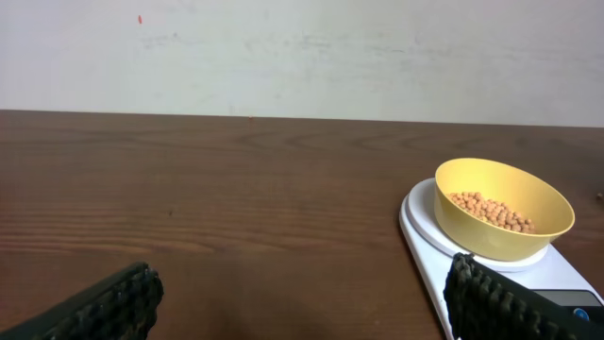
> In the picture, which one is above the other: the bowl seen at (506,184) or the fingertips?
The bowl seen at (506,184).
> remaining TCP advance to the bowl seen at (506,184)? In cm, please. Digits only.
22.3
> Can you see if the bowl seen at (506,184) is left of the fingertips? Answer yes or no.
No.
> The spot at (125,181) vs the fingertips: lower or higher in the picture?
Higher.
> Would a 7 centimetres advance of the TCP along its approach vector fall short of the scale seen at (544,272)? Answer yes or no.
Yes.
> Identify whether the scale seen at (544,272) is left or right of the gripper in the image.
right
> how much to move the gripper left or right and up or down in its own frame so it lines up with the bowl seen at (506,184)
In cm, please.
right by 22.2, then down by 8.9
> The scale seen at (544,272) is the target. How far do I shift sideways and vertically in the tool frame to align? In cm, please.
right by 22.9, then down by 14.2
